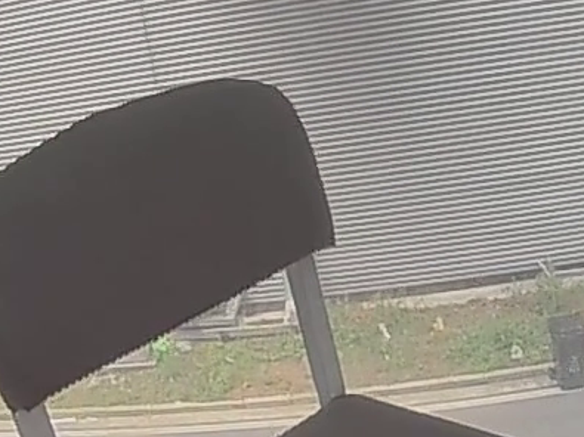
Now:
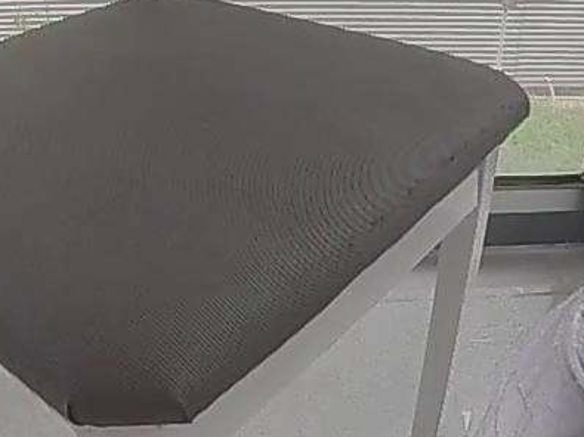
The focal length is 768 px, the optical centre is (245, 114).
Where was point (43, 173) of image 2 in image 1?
out of view
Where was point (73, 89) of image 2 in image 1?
out of view
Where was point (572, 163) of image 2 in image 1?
out of view
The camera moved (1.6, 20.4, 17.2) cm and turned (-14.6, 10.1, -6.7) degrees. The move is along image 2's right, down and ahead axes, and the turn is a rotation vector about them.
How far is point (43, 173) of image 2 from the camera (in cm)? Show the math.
In image 1: out of view, so can't triangulate
Depth by eye ~ 39.7 cm
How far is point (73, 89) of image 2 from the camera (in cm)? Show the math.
In image 1: out of view, so can't triangulate
Depth by eye ~ 48.8 cm
